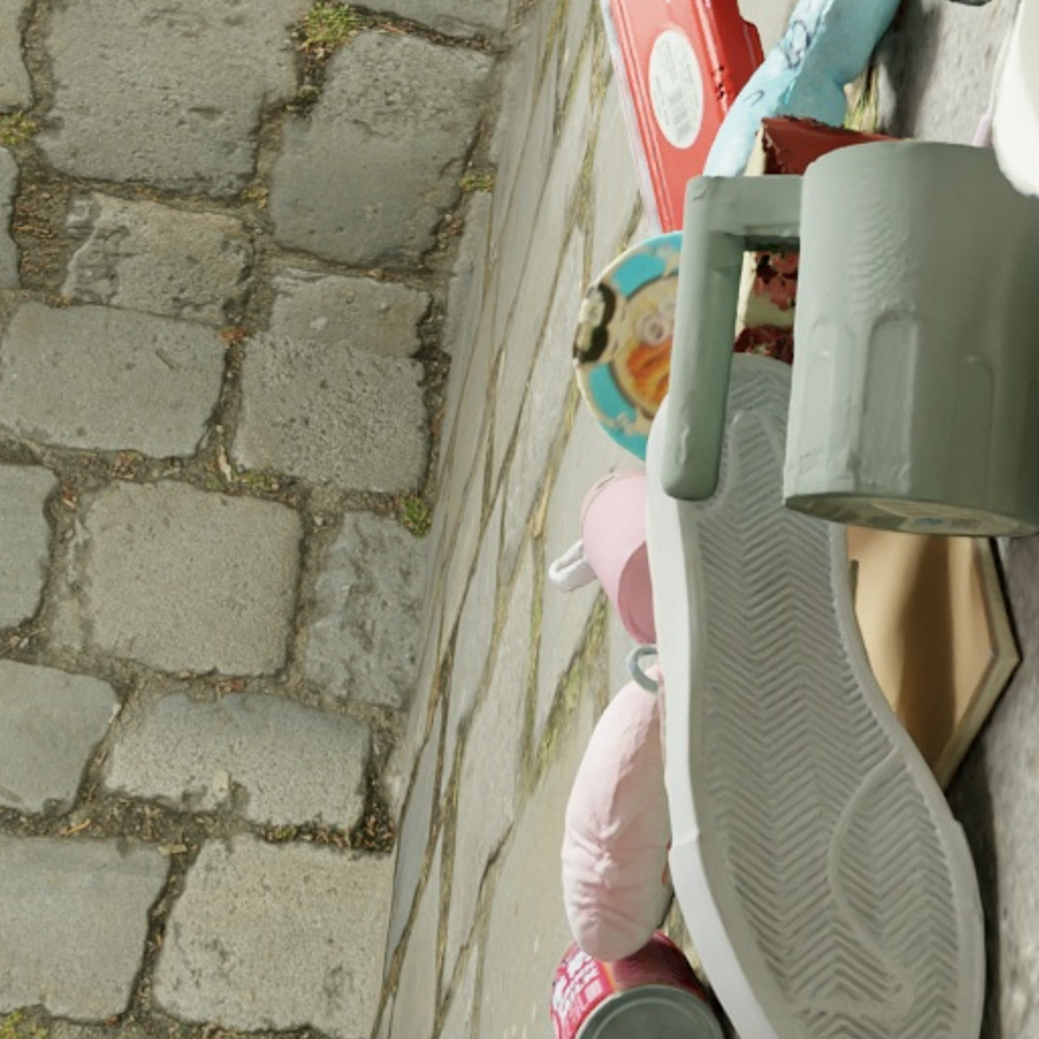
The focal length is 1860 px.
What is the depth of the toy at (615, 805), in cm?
81.4
